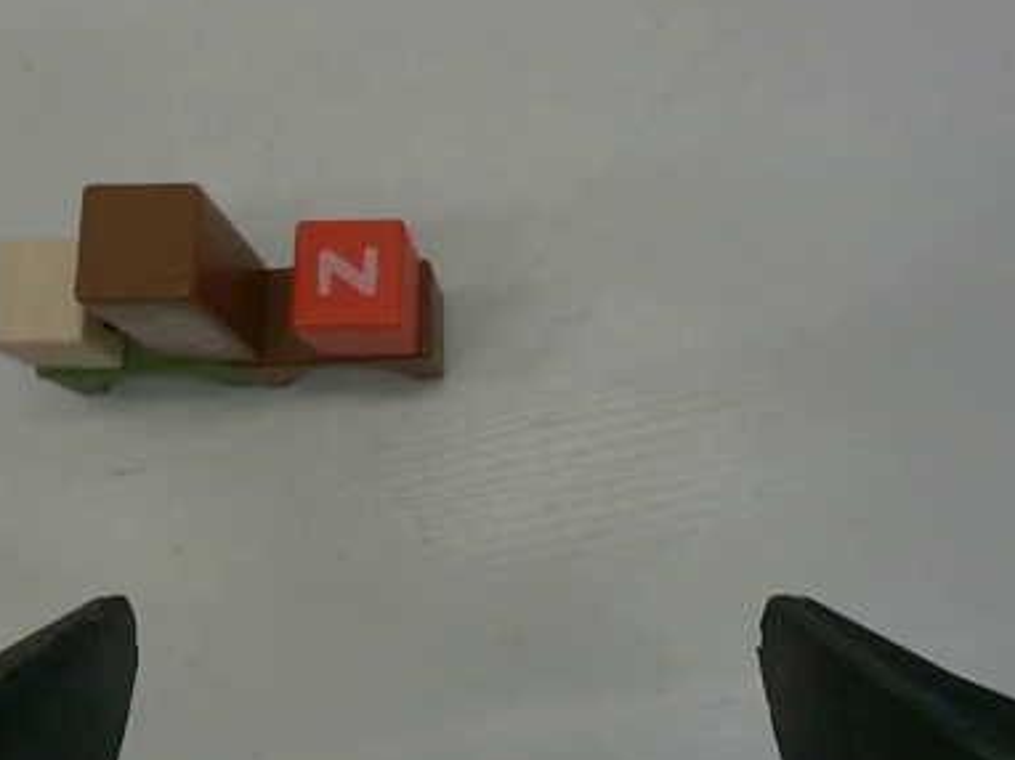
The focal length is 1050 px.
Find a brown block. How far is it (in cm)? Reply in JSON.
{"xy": [168, 269], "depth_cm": 24.3}
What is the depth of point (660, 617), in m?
0.306
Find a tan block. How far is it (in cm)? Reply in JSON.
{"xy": [33, 322], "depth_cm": 27.5}
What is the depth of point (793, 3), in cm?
32.3
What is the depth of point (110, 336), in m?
0.290
